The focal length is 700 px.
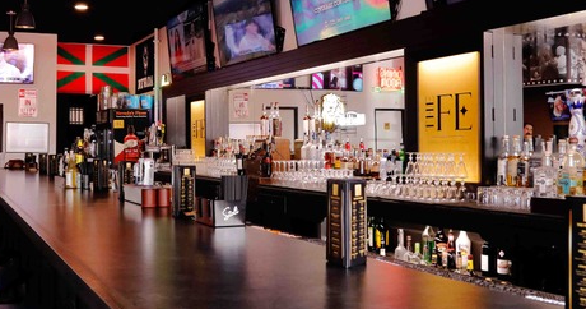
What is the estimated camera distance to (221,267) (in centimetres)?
197

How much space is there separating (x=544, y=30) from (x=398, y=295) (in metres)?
3.90

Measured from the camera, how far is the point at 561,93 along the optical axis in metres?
6.59

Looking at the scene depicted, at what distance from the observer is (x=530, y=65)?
5.83 m

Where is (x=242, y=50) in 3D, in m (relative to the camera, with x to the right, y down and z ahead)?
(-0.58, -1.20, 8.03)

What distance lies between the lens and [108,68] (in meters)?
12.9

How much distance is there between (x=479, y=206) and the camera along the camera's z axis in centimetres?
397

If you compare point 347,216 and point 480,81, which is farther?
point 480,81

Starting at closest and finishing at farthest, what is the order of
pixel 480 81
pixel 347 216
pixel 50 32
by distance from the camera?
1. pixel 347 216
2. pixel 480 81
3. pixel 50 32

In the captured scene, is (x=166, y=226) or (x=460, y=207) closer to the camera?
(x=166, y=226)

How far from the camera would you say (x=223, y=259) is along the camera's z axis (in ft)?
6.90

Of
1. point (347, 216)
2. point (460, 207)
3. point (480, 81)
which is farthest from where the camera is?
point (480, 81)

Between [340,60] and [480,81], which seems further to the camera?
[340,60]

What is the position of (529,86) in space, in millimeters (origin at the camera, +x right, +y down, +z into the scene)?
(2071, -603, 6286)

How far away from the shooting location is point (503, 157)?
4477 mm

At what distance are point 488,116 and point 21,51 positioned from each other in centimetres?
908

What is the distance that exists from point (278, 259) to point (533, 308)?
2.66ft

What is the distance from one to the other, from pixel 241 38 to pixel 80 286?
255 inches

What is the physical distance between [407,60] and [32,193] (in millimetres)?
2931

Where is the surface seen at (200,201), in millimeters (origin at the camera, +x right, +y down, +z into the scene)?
(-402, 202, 3035)

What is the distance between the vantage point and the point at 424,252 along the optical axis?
4625 millimetres

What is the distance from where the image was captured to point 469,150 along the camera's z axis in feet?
16.4

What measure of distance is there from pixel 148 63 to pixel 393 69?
14.0 feet
